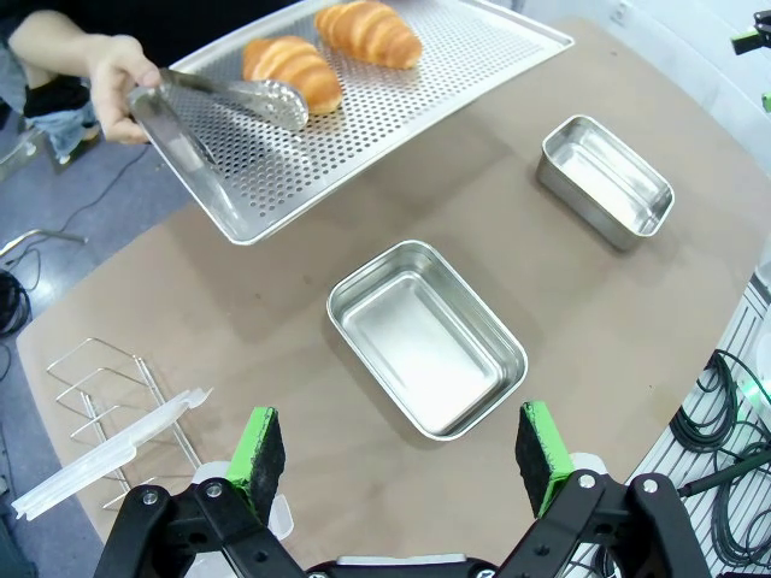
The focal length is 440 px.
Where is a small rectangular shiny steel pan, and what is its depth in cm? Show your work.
Location: (437, 349)
Endpoints: (377, 379), (476, 295)
Size in pixels = √((476 - 377)² + (379 - 295)²) = 130 px
Actual size ≈ 13.0 cm
Distance from the camera = focal length · actual size / size in pixels = 440 · 13.0 / 130 = 44.0 cm
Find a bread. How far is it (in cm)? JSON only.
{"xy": [365, 29], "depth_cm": 34.3}
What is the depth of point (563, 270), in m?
0.497
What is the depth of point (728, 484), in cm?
50.5
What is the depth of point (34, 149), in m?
1.681
